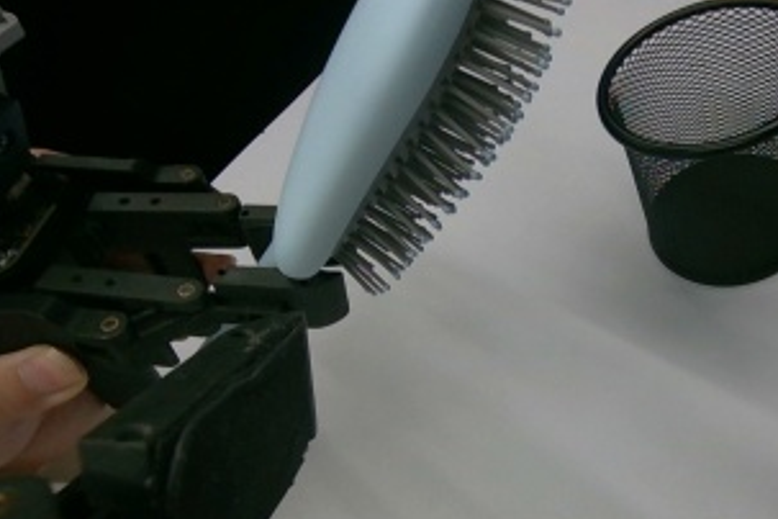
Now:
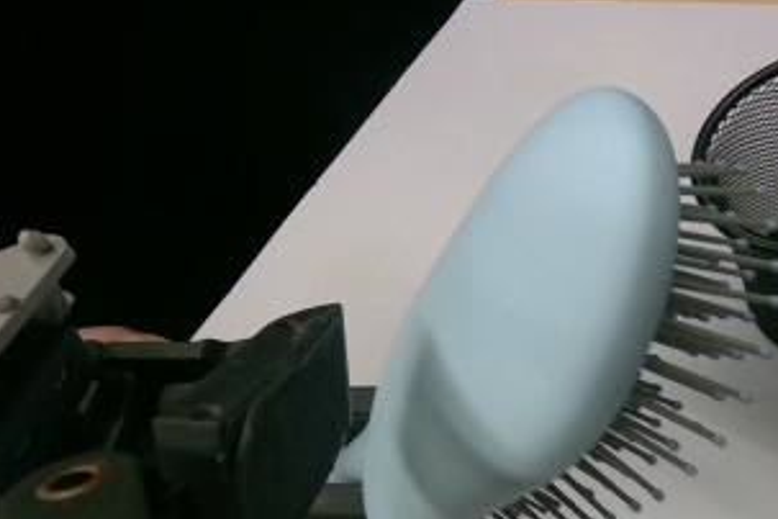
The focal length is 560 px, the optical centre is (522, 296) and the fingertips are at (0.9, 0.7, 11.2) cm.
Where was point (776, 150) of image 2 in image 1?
[671, 96]
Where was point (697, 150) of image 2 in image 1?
[601, 89]
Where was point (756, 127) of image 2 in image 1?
[651, 68]
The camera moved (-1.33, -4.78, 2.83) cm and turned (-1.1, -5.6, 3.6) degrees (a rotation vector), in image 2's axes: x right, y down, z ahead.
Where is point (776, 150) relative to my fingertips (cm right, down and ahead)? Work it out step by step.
Match in image 1: (671, 96)
Lens distortion: small
Without the rotation = (671, 96) rotated by (1.1, 5.6, -3.6) degrees = (719, 66)
Disparity in y = 66 − 150 = -84 px
Pixels from centre = 66 − 296 = -230 px
Depth = (focal length × move down − pixels from centre × move ahead) / disparity = (560 × (-4.78) − (-230) × 2.83) / (-84) = (-2676.8 − (-650.9)) / (-84) = -2025.9 / (-84) = 24.1 cm
Right of the camera = (x − centre x) × depth / focal length = (776 − 522) × 24.1 / 560 = 10.9 cm
Down from the camera = (y − centre y) × depth / focal length = (150 − 296) × 24.1 / 560 = -6.3 cm
From the fingertips = (right, down, depth) − fingertips = (10.9, -6.3, 24.1) − (0.9, 0.7, 11.2) = (10.0, -7.0, 12.9) cm
Would the fingertips close on that exact spot? no
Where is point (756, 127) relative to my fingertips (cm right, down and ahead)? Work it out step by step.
Match in image 1: (651, 68)
Lens distortion: small
Without the rotation = (651, 68) rotated by (1.1, 5.6, -3.6) degrees = (696, 39)
Disparity in y = 39 − 127 = -88 px
Pixels from centre = 39 − 296 = -257 px
Depth = (focal length × move down − pixels from centre × move ahead) / disparity = (560 × (-4.78) − (-257) × 2.83) / (-88) = (-2676.8 − (-727.31)) / (-88) = -1949.49 / (-88) = 22.2 cm
Right of the camera = (x − centre x) × depth / focal length = (756 − 522) × 22.2 / 560 = 9.3 cm
Down from the camera = (y − centre y) × depth / focal length = (127 − 296) × 22.2 / 560 = -6.7 cm
From the fingertips = (right, down, depth) − fingertips = (9.3, -6.7, 22.2) − (0.9, 0.7, 11.2) = (8.4, -7.4, 11.0) cm
Would the fingertips close on that exact spot? no
